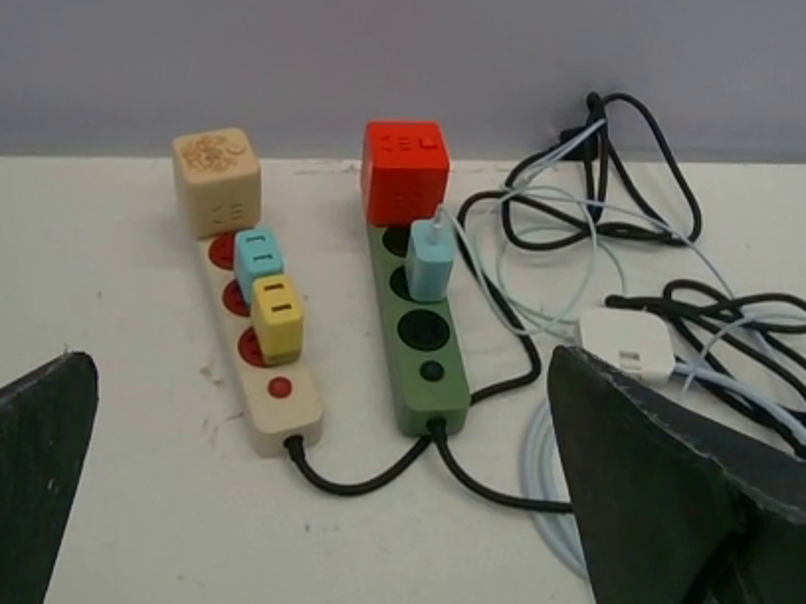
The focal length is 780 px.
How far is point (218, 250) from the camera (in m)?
0.57
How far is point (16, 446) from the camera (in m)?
0.11
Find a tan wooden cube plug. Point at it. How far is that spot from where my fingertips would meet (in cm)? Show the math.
Where the fingertips would meet: at (324, 362), depth ≈ 14.8 cm
Tan wooden cube plug: at (216, 163), depth ≈ 55.6 cm
Forward = object depth - fingertip depth = 55.6 - 14.8 = 40.8 cm
Right of the fingertips ≈ -10.0 cm
Down from the fingertips ≈ -7.5 cm
Straight-line distance = √(forward² + right² + down²) = √(40.8² + (-10.0)² + (-7.5)²) = 42.7 cm
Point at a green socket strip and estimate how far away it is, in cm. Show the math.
Location: (418, 331)
Edges: (384, 335), (452, 323)
Apparent size = √((452 - 384)² + (335 - 323)²) = 69 px
Actual size ≈ 4.9 cm
Depth = focal length · actual size / apparent size = 780 · 4.9 / 69 = 55.4 cm
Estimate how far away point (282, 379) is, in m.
0.50
